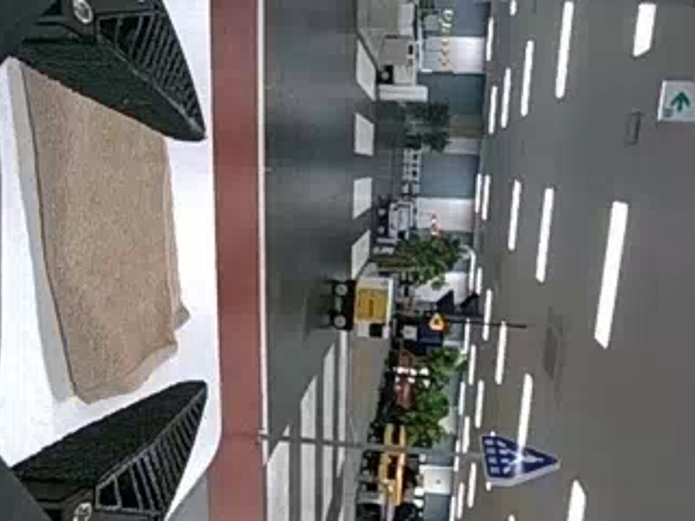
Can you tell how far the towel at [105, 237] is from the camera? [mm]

428 millimetres.

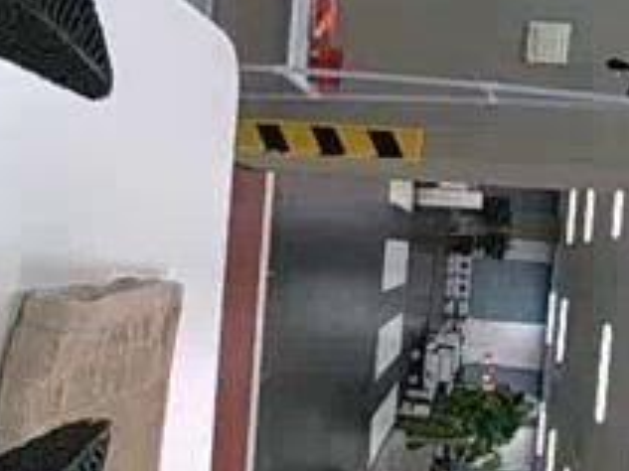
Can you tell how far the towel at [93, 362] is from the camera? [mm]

372 millimetres.

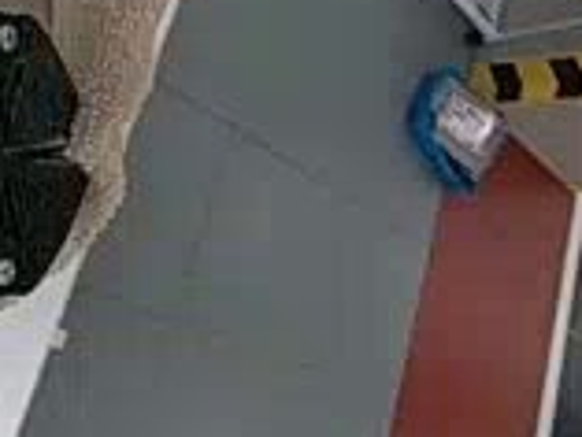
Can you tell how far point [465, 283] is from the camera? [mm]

2331 millimetres.

